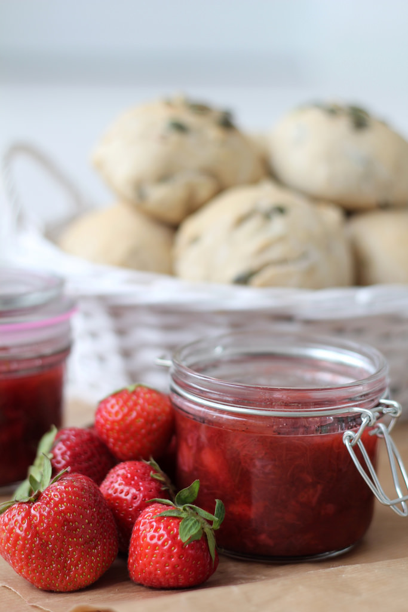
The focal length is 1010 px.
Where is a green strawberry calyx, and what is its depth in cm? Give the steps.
Position in the image: (194, 517)
Opposite edges: (175, 496), (215, 547)
Apparent size = √((215 - 175)² + (547 - 496)²) = 65 px
Physical size ≈ 2.4 cm
Depth = focal length · physical size / apparent size = 1010 · 2.4 / 65 = 37.3 cm
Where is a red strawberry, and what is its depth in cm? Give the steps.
Position in the image: (174, 542)
Opposite edges: (144, 584), (217, 500)
Apparent size = √((217 - 144)² + (584 - 500)²) = 111 px
Physical size ≈ 4.1 cm
Depth = focal length · physical size / apparent size = 1010 · 4.1 / 111 = 37.3 cm
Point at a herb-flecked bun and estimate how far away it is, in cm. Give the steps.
Position in the image: (264, 239)
Opposite edges: (175, 237), (349, 245)
Apparent size = √((349 - 175)² + (245 - 237)²) = 174 px
Physical size ≈ 9.3 cm
Depth = focal length · physical size / apparent size = 1010 · 9.3 / 174 = 54.0 cm
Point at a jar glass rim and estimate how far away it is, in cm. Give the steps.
Position in the image: (290, 351)
Opposite edges: (171, 367), (387, 372)
Apparent size = √((387 - 171)² + (372 - 367)²) = 216 px
Physical size ≈ 9.3 cm
Depth = focal length · physical size / apparent size = 1010 · 9.3 / 216 = 43.5 cm
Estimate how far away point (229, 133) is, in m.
0.600
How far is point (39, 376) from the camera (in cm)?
47.3
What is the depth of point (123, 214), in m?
0.596
